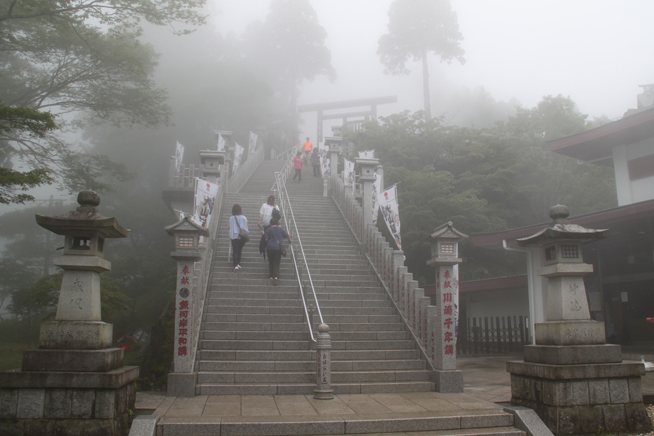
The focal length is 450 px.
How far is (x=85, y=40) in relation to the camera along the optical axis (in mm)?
14195

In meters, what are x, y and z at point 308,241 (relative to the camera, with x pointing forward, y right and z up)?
(11.74, -0.49, -0.60)

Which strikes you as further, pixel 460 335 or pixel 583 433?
pixel 460 335

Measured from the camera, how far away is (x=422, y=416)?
17.4ft

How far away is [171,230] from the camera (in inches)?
265

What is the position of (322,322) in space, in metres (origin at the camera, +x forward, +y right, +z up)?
(6.77, -0.07, -1.58)

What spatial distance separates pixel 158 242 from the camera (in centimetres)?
2553

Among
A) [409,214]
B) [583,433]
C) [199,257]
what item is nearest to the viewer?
[583,433]

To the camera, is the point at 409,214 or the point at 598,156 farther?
the point at 409,214

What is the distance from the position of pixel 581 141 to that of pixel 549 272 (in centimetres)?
949

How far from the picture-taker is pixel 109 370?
498 centimetres

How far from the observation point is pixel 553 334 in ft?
18.2

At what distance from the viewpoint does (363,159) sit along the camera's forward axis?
473 inches

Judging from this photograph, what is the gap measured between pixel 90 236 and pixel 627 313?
12774 millimetres

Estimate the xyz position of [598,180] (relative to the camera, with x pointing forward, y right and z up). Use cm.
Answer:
(1986, 1198, 167)

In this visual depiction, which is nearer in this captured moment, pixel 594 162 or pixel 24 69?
pixel 594 162

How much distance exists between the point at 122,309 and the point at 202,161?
4985 millimetres

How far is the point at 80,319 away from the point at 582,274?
615 cm

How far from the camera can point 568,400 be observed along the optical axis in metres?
5.18

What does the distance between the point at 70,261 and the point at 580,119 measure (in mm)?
25545

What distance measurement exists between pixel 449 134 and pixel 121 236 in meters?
21.4

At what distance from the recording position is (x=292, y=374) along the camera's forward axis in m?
6.88

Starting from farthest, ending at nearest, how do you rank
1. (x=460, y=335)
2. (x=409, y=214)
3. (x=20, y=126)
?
(x=409, y=214) → (x=460, y=335) → (x=20, y=126)
